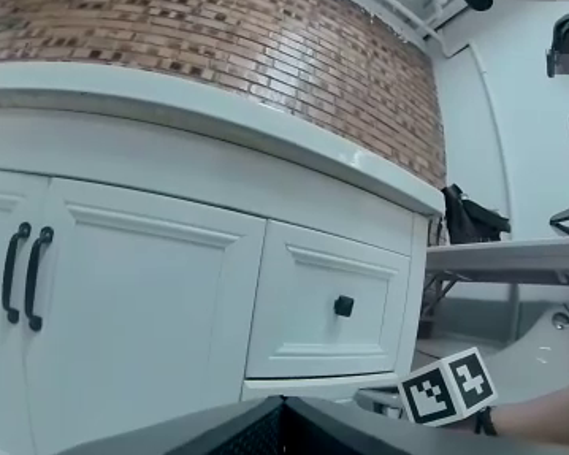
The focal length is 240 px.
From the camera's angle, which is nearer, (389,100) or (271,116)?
(271,116)

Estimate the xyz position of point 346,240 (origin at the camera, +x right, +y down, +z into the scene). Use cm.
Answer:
(9.8, 1.8, 37.5)

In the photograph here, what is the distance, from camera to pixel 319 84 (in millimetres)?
1057

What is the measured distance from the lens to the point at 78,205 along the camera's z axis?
0.801 feet

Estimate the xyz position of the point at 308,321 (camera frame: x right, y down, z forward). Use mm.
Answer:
(35, 135, 326)

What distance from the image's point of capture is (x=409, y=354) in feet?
1.272

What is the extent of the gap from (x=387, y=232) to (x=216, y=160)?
30.6cm

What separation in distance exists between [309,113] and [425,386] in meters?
1.035

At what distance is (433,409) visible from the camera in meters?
0.170

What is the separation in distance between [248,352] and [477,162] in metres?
1.576

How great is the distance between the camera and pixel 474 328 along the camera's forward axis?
0.929 meters

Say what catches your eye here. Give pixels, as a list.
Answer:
- brick wall (94, 22)

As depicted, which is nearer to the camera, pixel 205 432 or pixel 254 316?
pixel 205 432

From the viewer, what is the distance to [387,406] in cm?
24.0

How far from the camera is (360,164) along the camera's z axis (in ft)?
1.209

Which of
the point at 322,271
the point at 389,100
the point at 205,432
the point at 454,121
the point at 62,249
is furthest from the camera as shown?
the point at 454,121

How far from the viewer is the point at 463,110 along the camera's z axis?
4.366 ft

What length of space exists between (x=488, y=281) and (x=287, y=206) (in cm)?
99.1
